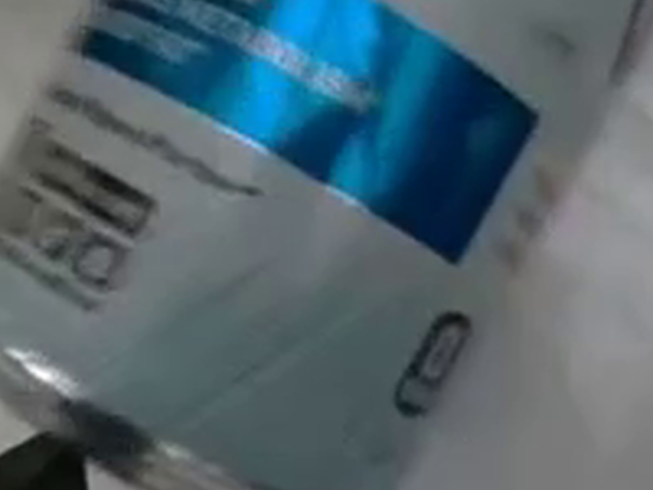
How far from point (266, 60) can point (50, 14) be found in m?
0.075

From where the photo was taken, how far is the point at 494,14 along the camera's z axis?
100 mm

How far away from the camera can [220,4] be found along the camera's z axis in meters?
0.101

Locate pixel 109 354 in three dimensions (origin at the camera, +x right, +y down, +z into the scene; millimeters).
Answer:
(-20, 10, 98)

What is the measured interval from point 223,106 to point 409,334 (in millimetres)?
28

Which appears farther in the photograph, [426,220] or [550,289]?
[550,289]

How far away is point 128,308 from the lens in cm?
9.9

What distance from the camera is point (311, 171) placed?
0.322 feet

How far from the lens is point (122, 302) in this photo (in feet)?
0.325

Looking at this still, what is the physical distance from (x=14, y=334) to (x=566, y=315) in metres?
0.079

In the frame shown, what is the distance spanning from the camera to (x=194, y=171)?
0.325ft

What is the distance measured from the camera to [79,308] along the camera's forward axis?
100 mm

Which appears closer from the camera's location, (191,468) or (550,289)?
(191,468)

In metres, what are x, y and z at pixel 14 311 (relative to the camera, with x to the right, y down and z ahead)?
(-0.030, 0.007, 0.102)

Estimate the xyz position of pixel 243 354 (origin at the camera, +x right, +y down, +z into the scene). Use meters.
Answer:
(-0.008, 0.010, 0.098)

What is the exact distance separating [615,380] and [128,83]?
0.266 ft

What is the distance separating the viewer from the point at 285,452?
0.099 metres

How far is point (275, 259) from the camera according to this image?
0.098m

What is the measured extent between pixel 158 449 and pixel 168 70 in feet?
0.117
